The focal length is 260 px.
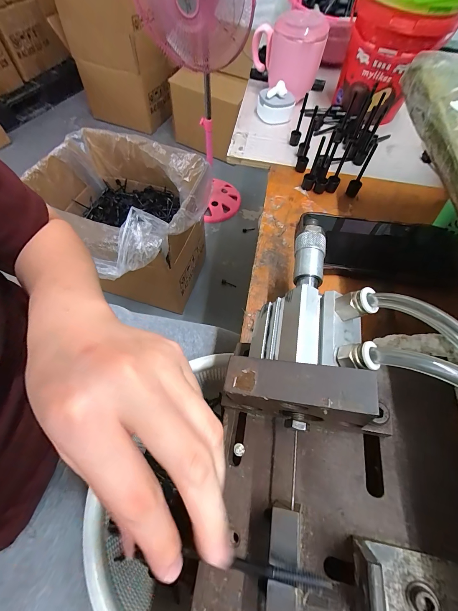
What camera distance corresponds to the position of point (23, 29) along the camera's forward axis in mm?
1507

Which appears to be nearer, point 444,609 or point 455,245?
point 444,609

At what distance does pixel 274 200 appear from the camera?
0.329 m

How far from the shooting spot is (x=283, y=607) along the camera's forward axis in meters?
0.116

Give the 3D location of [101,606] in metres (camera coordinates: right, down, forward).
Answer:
(-0.139, 0.329, 0.286)

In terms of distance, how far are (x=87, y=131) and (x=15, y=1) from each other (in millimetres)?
1440

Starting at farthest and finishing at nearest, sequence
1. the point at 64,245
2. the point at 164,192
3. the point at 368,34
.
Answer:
the point at 164,192
the point at 368,34
the point at 64,245

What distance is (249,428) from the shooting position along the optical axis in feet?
0.609

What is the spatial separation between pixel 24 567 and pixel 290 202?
0.494 metres

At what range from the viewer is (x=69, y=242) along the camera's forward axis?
25.9cm

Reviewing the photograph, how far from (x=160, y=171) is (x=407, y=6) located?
2.341ft

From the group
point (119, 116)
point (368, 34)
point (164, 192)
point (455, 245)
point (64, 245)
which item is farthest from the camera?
point (119, 116)

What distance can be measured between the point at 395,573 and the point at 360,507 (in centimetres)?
2.7

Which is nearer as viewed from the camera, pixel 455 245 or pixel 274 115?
pixel 455 245

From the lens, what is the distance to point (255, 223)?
1.253 meters

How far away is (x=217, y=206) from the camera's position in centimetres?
127.3

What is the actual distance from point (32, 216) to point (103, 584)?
0.406m

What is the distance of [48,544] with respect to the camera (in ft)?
0.934

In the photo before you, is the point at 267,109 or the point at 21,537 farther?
the point at 267,109

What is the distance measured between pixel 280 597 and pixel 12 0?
2.521 meters

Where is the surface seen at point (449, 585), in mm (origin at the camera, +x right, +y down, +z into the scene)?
(104, 132, 123)

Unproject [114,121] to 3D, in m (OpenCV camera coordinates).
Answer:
(-0.681, -1.093, 1.555)

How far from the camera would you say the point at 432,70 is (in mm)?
220
